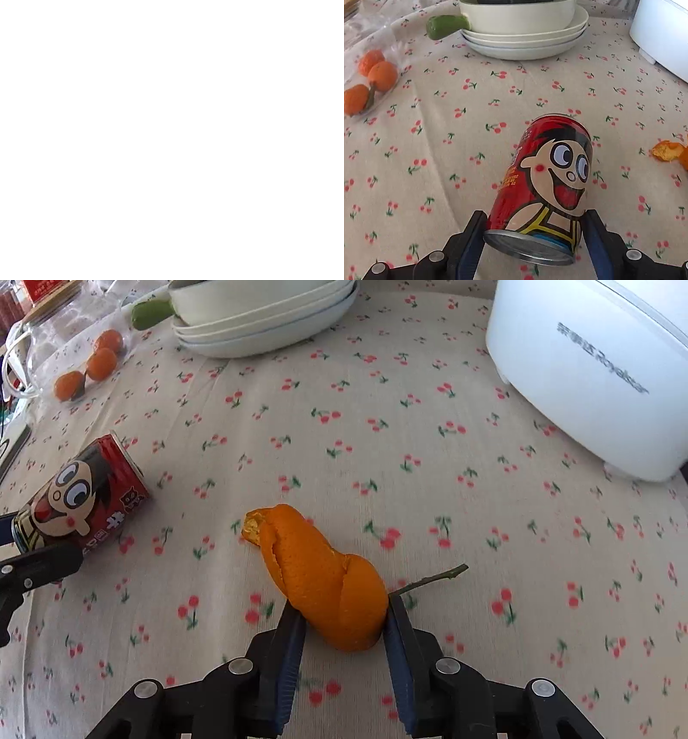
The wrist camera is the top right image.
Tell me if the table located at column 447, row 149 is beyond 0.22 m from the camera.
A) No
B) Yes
A) No
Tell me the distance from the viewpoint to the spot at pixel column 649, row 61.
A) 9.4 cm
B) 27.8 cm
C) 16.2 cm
B) 27.8 cm
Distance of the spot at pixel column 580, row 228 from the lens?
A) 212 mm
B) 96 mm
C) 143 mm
B) 96 mm
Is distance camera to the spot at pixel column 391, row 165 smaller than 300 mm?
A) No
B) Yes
B) Yes
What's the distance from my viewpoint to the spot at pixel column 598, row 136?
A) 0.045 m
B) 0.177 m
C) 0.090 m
B) 0.177 m
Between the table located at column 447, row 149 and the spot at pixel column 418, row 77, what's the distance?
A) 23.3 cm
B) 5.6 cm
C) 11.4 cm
C) 11.4 cm
